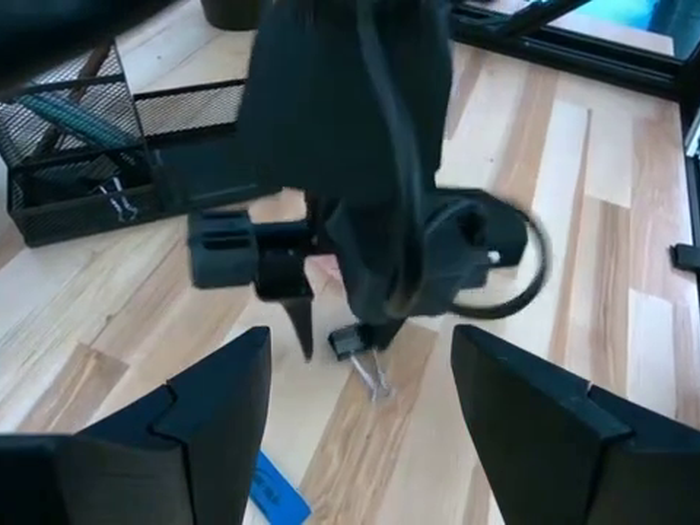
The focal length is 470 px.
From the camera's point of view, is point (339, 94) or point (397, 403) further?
point (397, 403)

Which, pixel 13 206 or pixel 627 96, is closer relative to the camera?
pixel 13 206

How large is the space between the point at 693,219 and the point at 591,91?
21.1 cm

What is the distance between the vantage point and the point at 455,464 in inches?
11.27

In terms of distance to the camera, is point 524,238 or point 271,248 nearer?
point 271,248

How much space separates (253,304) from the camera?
33.9cm

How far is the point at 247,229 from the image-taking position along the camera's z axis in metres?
0.235

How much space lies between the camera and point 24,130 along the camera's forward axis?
0.331m

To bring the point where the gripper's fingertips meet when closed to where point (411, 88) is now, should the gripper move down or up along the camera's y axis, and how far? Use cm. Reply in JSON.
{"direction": "up", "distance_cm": 6.9}

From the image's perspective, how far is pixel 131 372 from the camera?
0.295 metres

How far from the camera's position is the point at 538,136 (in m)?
0.515

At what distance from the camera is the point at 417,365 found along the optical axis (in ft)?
1.068

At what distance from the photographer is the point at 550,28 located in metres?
0.638

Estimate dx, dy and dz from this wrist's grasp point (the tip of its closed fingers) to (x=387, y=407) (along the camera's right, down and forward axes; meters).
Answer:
(0.020, 0.073, 0.194)

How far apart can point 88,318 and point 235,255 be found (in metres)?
0.162

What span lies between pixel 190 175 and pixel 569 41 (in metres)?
0.522

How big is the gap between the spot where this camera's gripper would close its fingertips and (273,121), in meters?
0.075

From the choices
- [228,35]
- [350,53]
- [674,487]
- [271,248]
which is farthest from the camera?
[228,35]

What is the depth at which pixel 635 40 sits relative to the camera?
671mm

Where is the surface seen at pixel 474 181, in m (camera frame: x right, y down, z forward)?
(0.117, -0.077, 0.455)

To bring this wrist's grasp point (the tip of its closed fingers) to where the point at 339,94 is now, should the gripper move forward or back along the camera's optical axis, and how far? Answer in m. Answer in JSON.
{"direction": "forward", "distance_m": 0.025}

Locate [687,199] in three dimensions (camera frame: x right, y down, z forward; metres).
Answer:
(0.330, -0.062, 0.479)

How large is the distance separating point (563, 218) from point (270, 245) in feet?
1.013

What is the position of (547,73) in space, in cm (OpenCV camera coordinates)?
(24.6, -23.6, 60.4)

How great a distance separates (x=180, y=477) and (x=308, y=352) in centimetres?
24.1

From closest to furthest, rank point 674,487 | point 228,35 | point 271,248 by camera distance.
point 674,487 < point 271,248 < point 228,35

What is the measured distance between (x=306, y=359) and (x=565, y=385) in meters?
0.237
